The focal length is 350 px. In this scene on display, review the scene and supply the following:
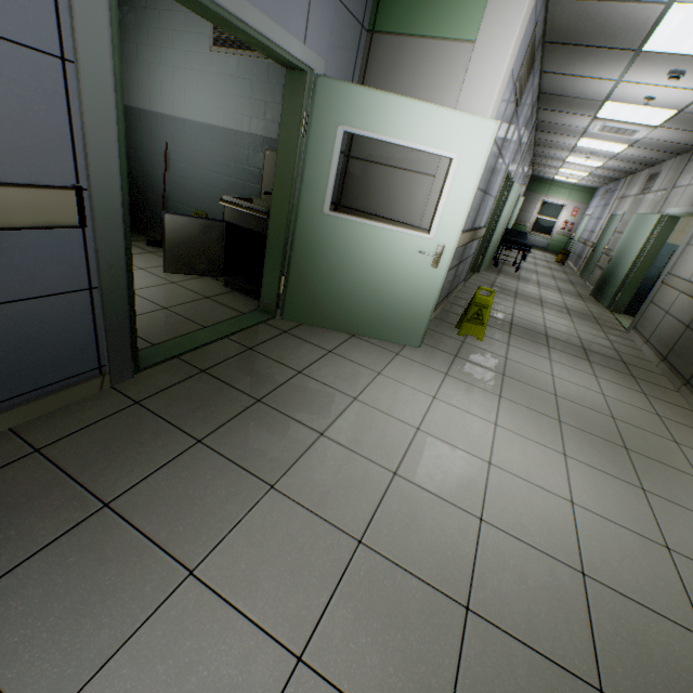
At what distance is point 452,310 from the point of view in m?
5.17

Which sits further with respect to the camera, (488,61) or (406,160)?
(406,160)

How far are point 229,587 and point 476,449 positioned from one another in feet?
5.62

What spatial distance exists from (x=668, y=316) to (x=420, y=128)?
16.4 feet

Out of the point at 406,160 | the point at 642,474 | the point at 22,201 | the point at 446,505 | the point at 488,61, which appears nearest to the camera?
the point at 22,201

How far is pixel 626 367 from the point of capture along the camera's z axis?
180 inches

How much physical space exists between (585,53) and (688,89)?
1533 millimetres

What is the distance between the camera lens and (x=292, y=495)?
173 centimetres

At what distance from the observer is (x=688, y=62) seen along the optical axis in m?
3.76

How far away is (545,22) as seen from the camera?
3684 millimetres

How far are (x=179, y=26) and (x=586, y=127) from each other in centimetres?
755

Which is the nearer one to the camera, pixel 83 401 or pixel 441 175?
pixel 83 401

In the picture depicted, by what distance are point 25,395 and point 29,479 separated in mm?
467

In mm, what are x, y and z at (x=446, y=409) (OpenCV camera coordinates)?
(788, 498, 2725)

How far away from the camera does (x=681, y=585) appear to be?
5.76 ft

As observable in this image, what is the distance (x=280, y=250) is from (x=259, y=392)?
1481 mm

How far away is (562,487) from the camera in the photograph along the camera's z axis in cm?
221

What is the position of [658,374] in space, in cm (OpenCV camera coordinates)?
(417, 37, 462)

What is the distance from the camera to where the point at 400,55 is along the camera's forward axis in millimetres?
3053

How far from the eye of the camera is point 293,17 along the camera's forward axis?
233cm

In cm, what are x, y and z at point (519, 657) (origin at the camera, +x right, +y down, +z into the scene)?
(65, 118, 131)

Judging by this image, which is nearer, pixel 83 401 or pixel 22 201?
pixel 22 201

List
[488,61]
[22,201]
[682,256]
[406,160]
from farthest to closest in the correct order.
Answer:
[682,256] > [406,160] > [488,61] > [22,201]
